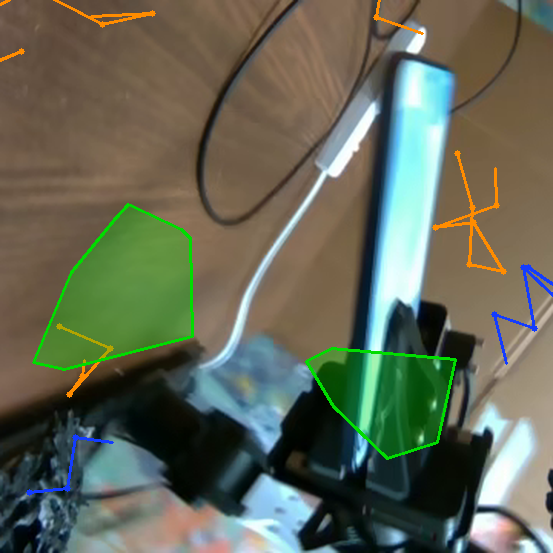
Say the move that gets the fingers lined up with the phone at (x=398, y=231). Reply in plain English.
Lining the jaws up with the phone at (x=398, y=231) requires a translation of 0.027 m right and 0.010 m up.
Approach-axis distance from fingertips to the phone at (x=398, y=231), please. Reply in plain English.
Projected onto the approach axis, the distance from the fingertips to the phone at (x=398, y=231) comes to 0.092 m.
